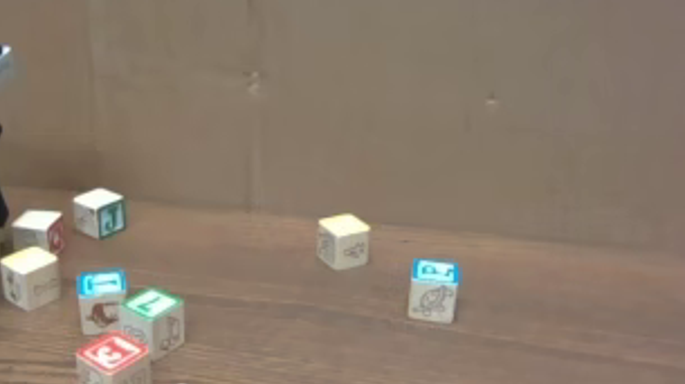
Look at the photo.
Operator: If I drew a straight line from the point at (344, 131) to the point at (499, 3), how long would it be? I need it in millimeters.
Robot: 153mm
Operator: How far is the point at (490, 322) to the point at (598, 55)? I need it in millimeters.
Robot: 218mm
Operator: Is the point at (34, 205) less than 1000mm out from the lens? True or false?
Robot: True
Operator: How far does the camera sit from the point at (389, 140)? I need it in millimeters.
Robot: 615mm
Operator: How far does the point at (34, 205) sit from the point at (506, 225)? I need it in millimeters.
Robot: 416mm
Operator: How far is the point at (499, 3) from where the picture was taken? I need it in millimeters.
Robot: 567mm
Operator: In this picture, how far from the camera is the point at (490, 322)? I need it in millimeters.
Robot: 497mm
Operator: How far does the camera sit from the point at (598, 55)? I need it in millimeters.
Robot: 570mm
